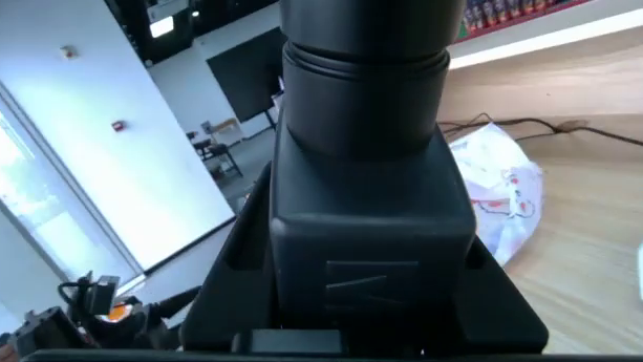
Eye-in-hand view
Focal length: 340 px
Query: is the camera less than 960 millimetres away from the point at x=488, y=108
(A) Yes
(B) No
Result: A
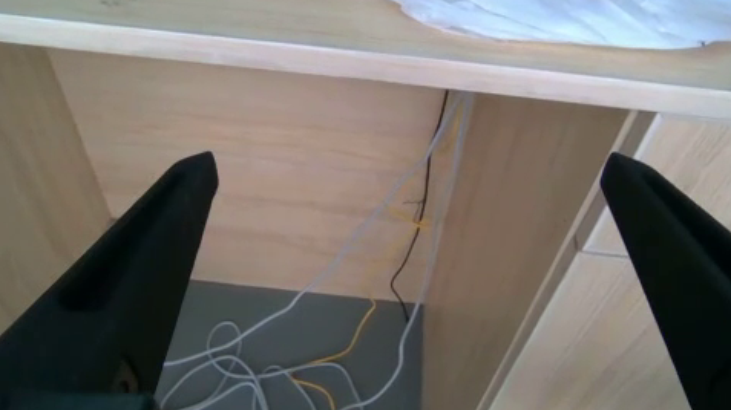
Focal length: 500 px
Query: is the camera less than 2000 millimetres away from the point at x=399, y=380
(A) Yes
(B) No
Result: A
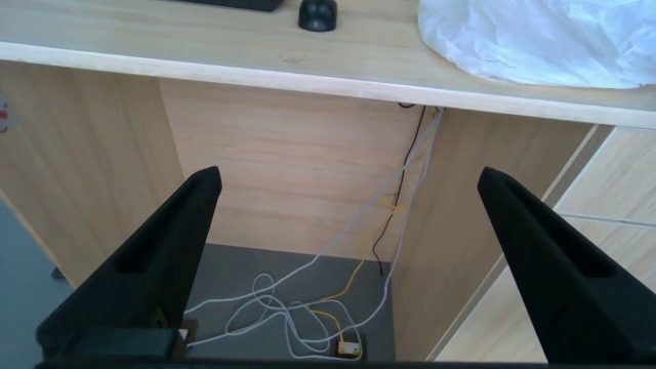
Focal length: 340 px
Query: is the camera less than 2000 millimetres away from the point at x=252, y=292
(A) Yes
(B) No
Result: A
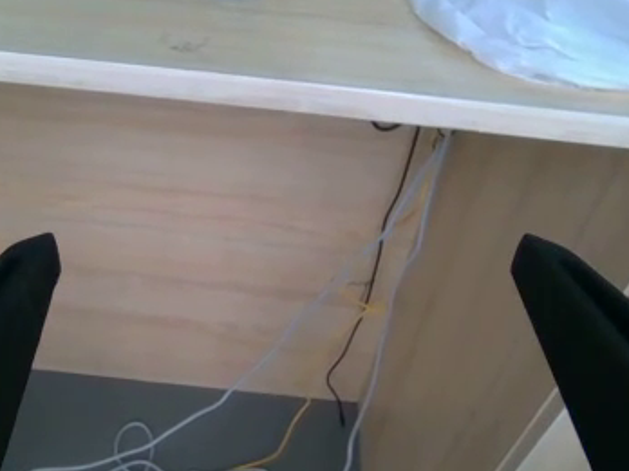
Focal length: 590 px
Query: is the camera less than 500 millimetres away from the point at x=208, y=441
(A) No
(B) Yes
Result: A
